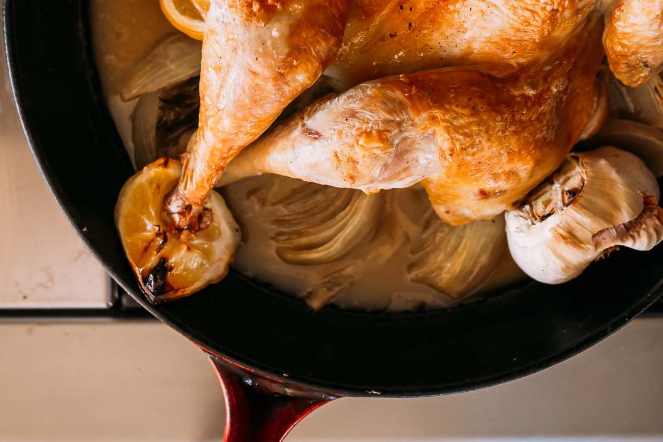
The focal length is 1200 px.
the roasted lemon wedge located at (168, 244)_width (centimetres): 5.3
